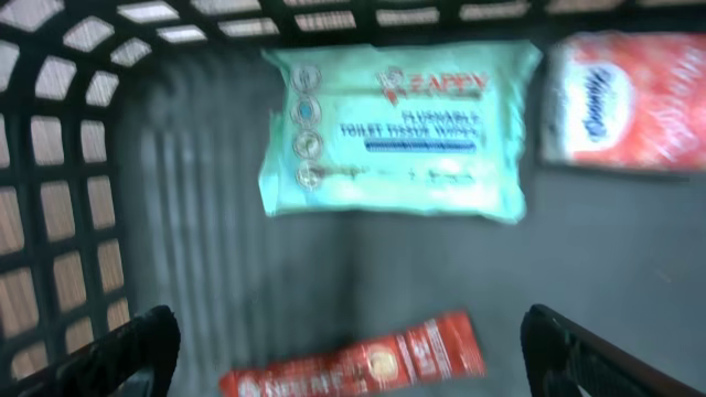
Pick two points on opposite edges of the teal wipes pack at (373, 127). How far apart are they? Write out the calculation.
True size ≈ 11.7 cm
Endpoints: (270, 125), (523, 132)
Apparent size = sqrt((523 - 270)^2 + (132 - 125)^2) = 253 px
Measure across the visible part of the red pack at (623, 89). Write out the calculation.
True size ≈ 5.5 cm
Endpoints: (623, 33), (623, 168)
Apparent size = 168 - 33 = 135 px
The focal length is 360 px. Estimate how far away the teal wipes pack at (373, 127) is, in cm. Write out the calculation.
Distance from the camera = focal length * true size / apparent size = 360 * 11.7 / 253 = 16.6 cm
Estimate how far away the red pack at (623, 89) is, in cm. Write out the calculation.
Distance from the camera = focal length * true size / apparent size = 360 * 5.5 / 135 = 14.7 cm
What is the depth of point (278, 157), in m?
0.173
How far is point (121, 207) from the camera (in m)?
0.207
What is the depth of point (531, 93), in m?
0.172
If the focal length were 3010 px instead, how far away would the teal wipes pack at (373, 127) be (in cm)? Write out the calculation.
Distance from the camera = focal length * true size / apparent size = 3010 * 11.7 / 253 = 139.2 cm
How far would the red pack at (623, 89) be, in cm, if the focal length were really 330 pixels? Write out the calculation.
Distance from the camera = focal length * true size / apparent size = 330 * 5.5 / 135 = 13.4 cm
